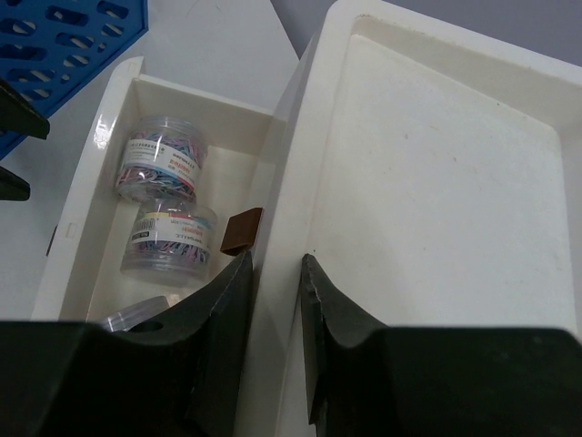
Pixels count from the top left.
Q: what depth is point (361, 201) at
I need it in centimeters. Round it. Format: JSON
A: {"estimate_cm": 17}
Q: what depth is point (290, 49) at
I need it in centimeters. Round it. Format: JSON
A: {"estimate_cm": 49}
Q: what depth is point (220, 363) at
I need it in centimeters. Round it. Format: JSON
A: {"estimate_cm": 8}
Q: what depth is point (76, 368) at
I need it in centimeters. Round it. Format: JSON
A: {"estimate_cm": 3}
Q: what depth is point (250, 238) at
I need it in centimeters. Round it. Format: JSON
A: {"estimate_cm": 17}
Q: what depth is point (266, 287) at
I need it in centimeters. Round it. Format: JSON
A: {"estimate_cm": 13}
